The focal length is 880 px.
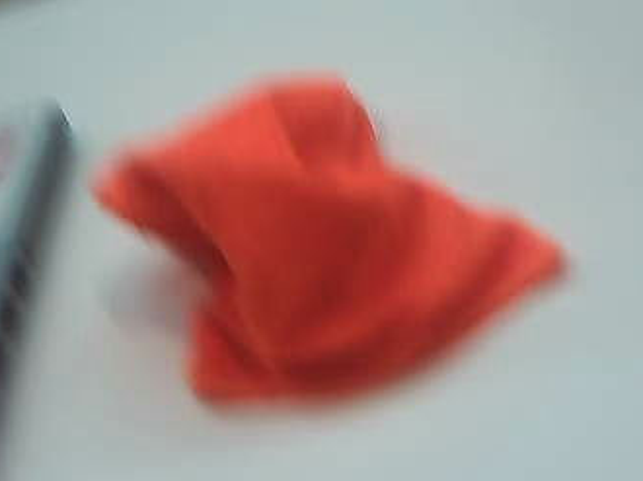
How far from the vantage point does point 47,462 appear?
30.0 cm

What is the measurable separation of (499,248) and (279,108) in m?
0.09

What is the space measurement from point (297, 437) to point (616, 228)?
0.417 feet

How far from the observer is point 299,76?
0.44 meters

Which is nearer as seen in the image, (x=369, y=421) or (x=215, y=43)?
(x=369, y=421)

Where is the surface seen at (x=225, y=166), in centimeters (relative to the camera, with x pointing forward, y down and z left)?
(29.4, -2.5, 3.2)

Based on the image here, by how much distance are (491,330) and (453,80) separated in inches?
5.88

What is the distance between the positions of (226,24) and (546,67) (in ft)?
0.67

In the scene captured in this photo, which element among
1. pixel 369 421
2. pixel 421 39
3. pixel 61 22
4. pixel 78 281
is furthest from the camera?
pixel 61 22

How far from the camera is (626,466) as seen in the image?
239mm

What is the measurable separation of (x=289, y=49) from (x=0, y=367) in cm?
22.0

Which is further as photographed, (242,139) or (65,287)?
(65,287)

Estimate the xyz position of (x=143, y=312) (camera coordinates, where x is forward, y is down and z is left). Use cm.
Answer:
(34.2, 2.8, 6.9)

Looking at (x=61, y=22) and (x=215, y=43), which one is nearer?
(x=215, y=43)

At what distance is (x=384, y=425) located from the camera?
271 mm

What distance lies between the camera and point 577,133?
0.34 metres

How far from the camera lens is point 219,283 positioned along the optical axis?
33.2 cm

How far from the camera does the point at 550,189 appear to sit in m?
0.32

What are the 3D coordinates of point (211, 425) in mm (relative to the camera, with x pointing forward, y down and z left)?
(290, 60, 36)

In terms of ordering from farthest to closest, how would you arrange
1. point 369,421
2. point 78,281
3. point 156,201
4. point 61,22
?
point 61,22 > point 78,281 > point 156,201 > point 369,421

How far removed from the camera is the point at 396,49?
16.95 inches

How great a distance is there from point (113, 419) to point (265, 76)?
0.685ft

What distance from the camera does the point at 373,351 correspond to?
11.17 inches
